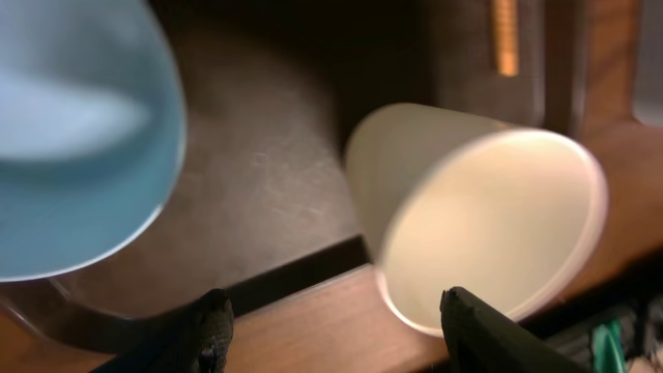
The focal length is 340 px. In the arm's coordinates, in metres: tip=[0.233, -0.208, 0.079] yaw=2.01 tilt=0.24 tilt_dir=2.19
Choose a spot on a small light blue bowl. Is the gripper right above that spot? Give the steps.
Small light blue bowl: pixel (81, 205)
Going straight down, the gripper lands at: (292, 186)
Gap right in the image ~ -0.091 m
Gap up in the image ~ 0.004 m
Image right, in the arm's axes = (cos(yaw), sin(yaw)) = (cos(2.01), sin(2.01)) = (-0.425, 0.905)
Image up, in the arm's axes = (-sin(yaw), cos(yaw)) = (-0.905, -0.425)
Move = gap right * image right + gap up * image up = -0.091 * (-0.425, 0.905) + 0.004 * (-0.905, -0.425) = (0.035, -0.084) m
Goal = tip + move = (0.233, -0.208) + (0.035, -0.084) = (0.268, -0.292) m
Length of the move = sqrt(0.035**2 + (-0.084)**2) = 0.091 m
Lined up (within 0.02 m)? 0.091 >= 0.02, so no
